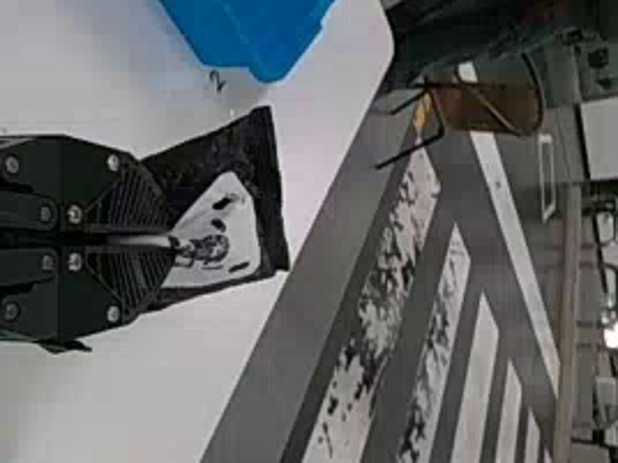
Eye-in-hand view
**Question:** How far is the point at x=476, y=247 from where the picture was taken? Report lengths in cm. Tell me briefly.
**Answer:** 366 centimeters or so.

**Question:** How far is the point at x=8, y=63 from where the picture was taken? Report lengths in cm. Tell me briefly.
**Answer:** 32 centimeters or so.

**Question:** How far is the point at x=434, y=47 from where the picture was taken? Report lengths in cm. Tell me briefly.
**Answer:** 145 centimeters or so.

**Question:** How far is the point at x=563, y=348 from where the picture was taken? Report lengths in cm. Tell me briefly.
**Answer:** 644 centimeters or so.

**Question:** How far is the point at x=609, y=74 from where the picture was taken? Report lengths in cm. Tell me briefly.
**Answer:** 914 centimeters or so.

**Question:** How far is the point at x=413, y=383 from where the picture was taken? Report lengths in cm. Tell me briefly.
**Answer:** 259 centimeters or so.

